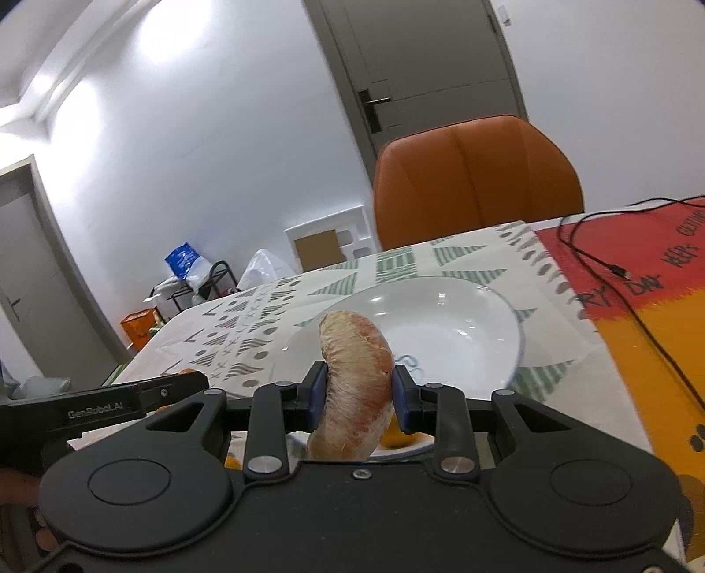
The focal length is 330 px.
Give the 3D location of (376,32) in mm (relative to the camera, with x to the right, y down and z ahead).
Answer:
(71, -1264, 1241)

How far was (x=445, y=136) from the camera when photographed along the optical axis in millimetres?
689

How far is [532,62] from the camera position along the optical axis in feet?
3.54

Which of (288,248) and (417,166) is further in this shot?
(288,248)

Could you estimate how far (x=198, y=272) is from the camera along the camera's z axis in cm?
182.9

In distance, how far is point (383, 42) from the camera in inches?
49.79

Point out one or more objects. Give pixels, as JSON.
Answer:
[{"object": "ceiling", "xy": [62, 49]}]

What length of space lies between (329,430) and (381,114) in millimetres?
1635

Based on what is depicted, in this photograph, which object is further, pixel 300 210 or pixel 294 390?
pixel 300 210

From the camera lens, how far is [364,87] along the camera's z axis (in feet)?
4.58

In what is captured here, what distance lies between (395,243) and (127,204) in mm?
2121

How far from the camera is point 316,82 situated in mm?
1403

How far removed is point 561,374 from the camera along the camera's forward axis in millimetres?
203

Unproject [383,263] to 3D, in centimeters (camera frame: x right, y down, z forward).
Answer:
(3.1, -4.1, 48.5)

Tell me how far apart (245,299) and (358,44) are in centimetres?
143.7

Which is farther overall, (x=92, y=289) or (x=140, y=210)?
(x=92, y=289)

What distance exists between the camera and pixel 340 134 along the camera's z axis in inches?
60.29

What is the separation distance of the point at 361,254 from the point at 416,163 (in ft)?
3.70
